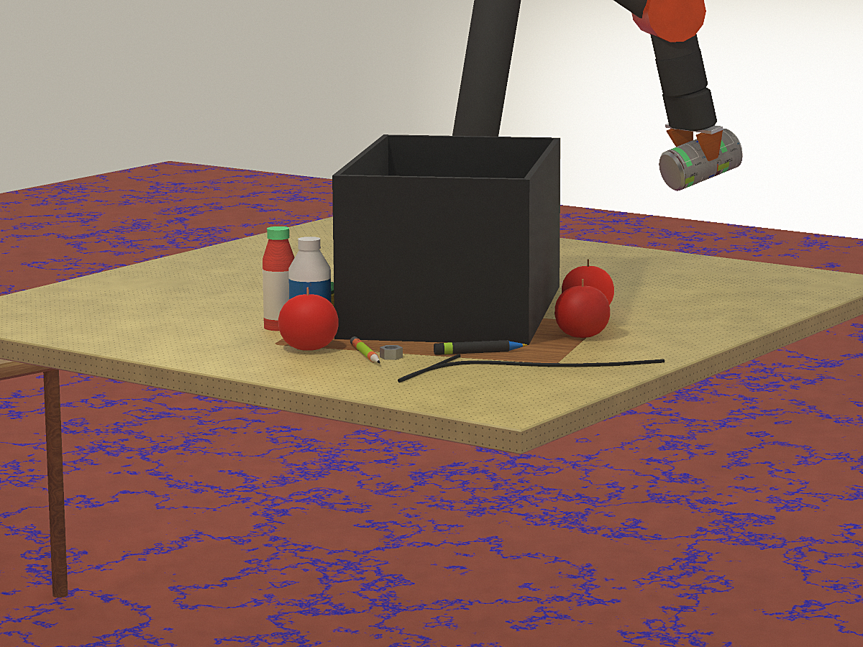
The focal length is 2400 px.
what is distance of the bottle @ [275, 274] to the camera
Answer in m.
3.23 m
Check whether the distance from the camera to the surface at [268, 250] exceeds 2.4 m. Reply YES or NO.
YES
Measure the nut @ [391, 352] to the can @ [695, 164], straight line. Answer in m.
0.87 m
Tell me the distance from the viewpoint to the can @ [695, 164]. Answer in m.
3.76 m
